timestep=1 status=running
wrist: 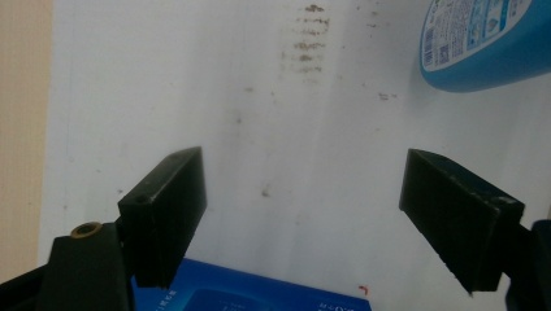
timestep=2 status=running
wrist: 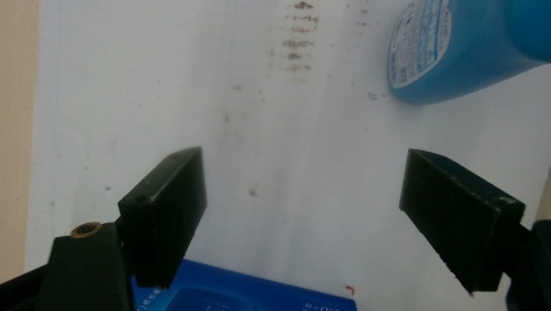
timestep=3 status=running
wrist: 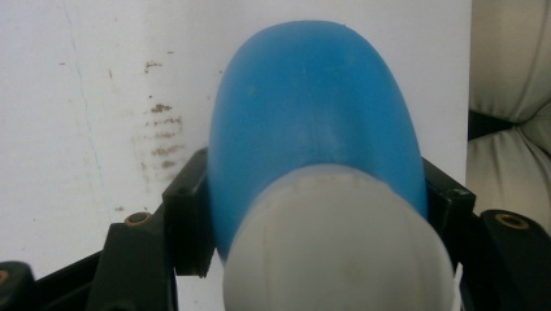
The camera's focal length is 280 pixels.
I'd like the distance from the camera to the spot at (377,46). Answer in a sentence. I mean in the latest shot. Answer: That's 20.8 cm.
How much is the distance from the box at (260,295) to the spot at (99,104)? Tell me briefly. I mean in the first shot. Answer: 24.9 cm
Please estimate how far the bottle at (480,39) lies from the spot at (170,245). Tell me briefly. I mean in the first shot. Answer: Estimated: 17.1 cm.
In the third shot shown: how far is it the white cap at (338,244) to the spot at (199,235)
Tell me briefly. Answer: Roughly 4.1 cm in a straight line.
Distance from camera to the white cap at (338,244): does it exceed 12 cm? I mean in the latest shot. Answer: nope
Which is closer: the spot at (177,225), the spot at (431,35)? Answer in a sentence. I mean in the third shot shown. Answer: The spot at (177,225) is closer.
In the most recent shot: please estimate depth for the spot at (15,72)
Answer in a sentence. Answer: The depth is 22.3 cm.
